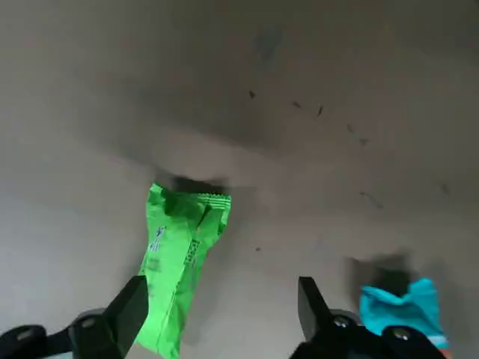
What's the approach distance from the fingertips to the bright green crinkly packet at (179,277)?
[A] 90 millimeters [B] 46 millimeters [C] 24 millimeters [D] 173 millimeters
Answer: [C]
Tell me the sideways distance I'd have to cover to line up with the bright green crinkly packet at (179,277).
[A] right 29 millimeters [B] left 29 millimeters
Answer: [B]
